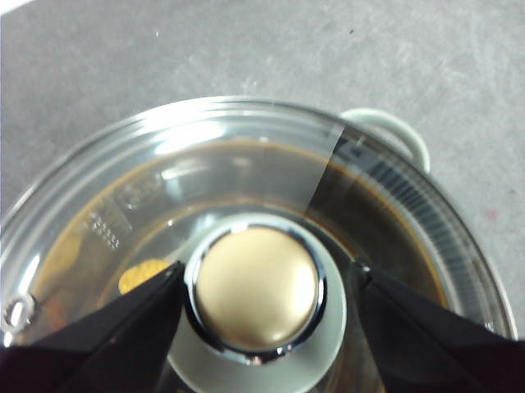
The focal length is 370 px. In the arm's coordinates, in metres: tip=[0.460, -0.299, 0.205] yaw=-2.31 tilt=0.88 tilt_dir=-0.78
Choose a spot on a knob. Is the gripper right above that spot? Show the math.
Knob: at (256, 286)
Where the gripper would land: (268, 272)
Error right in the image ≈ -0.005 m
Error up in the image ≈ -0.008 m
Image right, in the arm's axes = (cos(yaw), sin(yaw)) = (cos(-2.31), sin(-2.31)) = (-0.674, -0.739)
Image up, in the arm's axes = (-sin(yaw), cos(yaw)) = (0.739, -0.674)
Move = error right · image right + error up · image up = -0.005 · (-0.674, -0.739) + (-0.008) · (0.739, -0.674) = (-0.003, 0.009) m
New position = tip + move = (0.460, -0.299) + (-0.003, 0.009) = (0.457, -0.290) m
Length of the move = √((-0.003)² + 0.009²) = 0.009 m
Lined up (within 0.02 m)? 0.009 < 0.02, so yes
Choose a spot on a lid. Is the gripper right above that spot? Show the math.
Lid: at (247, 156)
Where the gripper would land: (268, 272)
Error right in the image ≈ -0.011 m
Error up in the image ≈ 0.093 m
Image right, in the arm's axes = (cos(yaw), sin(yaw)) = (cos(-2.31), sin(-2.31)) = (-0.674, -0.739)
Image up, in the arm's axes = (-sin(yaw), cos(yaw)) = (0.739, -0.674)
Move = error right · image right + error up · image up = -0.011 · (-0.674, -0.739) + 0.093 · (0.739, -0.674) = (0.076, -0.055) m
New position = tip + move = (0.460, -0.299) + (0.076, -0.055) = (0.536, -0.354) m
Length of the move = √(0.076² + (-0.055)²) = 0.094 m
Lined up (within 0.02 m)? 0.094 ≥ 0.02, so no
